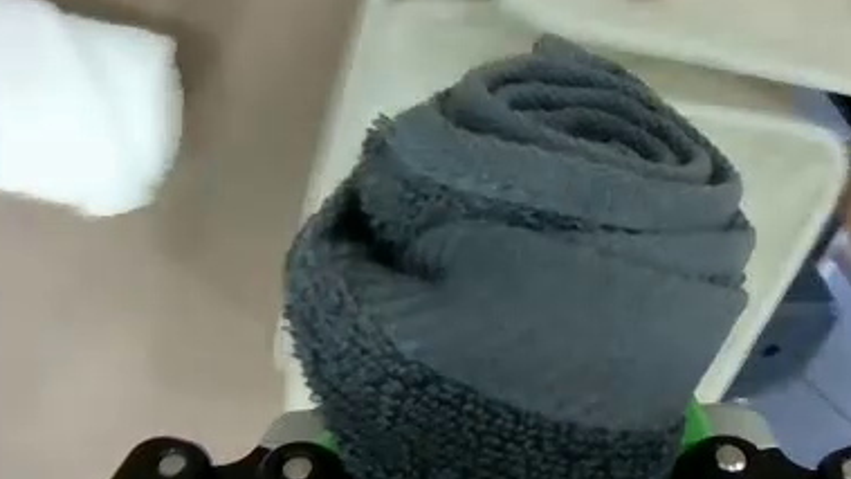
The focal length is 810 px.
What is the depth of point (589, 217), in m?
0.105
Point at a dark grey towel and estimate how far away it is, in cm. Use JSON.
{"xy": [513, 293], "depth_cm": 10.1}
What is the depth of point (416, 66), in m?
0.326
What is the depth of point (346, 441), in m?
0.104
